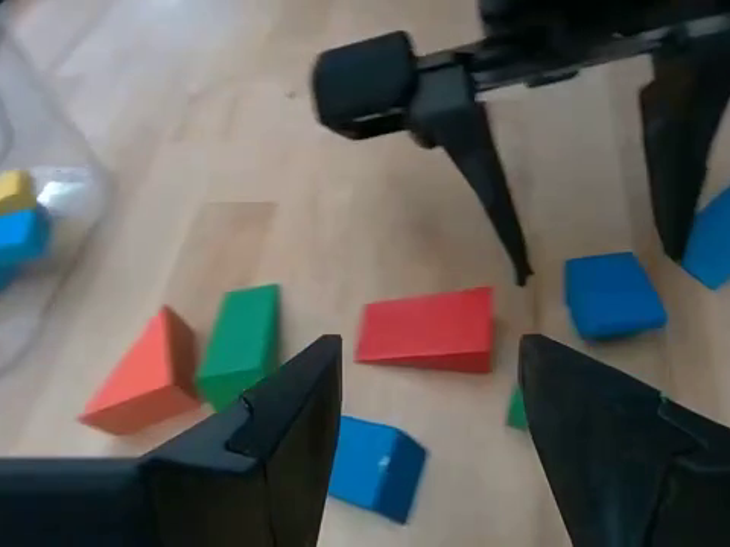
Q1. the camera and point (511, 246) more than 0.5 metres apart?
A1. nope

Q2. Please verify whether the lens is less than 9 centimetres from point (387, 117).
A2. nope

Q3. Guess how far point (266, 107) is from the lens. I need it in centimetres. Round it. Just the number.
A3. 33

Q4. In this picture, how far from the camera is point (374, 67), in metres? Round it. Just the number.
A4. 0.17

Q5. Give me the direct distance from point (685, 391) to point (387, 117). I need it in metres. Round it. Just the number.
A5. 0.17

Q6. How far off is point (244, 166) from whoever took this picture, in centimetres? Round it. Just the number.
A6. 31

